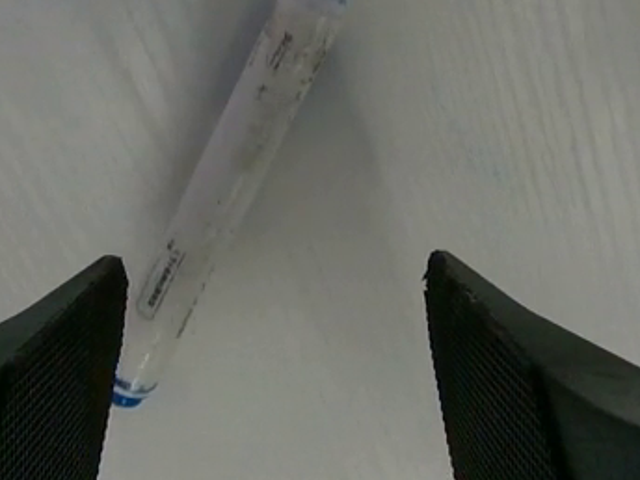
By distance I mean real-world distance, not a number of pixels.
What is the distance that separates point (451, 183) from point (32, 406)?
0.363 ft

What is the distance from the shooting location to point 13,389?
0.088 m

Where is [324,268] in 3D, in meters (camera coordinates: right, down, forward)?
(0.001, 0.007, 0.185)

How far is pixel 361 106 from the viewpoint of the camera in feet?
0.548

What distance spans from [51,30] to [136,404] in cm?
10.3

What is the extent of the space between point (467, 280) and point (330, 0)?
6.5 centimetres

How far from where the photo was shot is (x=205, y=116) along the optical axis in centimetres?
16.9

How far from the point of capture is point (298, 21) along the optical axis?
0.151m

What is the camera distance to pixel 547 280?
18.4 cm

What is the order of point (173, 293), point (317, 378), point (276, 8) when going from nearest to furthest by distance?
point (276, 8)
point (173, 293)
point (317, 378)

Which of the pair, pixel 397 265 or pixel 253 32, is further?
pixel 397 265

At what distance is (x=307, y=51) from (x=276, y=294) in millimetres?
65

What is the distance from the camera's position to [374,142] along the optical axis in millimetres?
171

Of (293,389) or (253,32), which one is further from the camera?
(293,389)

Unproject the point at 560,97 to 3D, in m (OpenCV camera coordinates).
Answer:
(0.054, -0.032, 0.165)

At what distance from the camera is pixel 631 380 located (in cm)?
8.7

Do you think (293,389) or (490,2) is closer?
(490,2)

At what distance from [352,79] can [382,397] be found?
0.284 ft

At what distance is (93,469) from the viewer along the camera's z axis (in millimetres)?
128

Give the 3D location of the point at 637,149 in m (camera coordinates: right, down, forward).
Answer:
(0.073, -0.021, 0.170)

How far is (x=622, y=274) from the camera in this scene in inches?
7.22

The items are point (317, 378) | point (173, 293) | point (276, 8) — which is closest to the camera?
point (276, 8)

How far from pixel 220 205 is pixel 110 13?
0.050 metres
